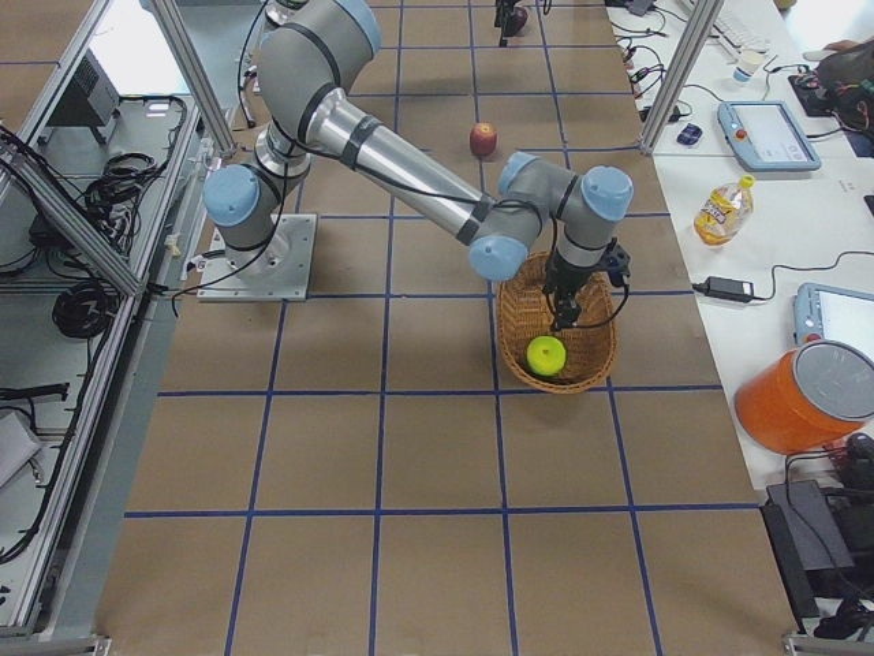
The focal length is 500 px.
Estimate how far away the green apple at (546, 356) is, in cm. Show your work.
Edges: (527, 356), (566, 356)
Real size ≈ 7.8 cm
Apparent size = 566 - 527 = 39 px
Distance from the camera = focal length · real size / apparent size = 500 · 7.8 / 39 = 100.0 cm
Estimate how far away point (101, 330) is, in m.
1.87
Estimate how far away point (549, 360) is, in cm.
100.6
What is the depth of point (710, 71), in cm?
171.2
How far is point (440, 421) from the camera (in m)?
1.03
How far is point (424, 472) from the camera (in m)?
0.98
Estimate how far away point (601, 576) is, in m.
0.89
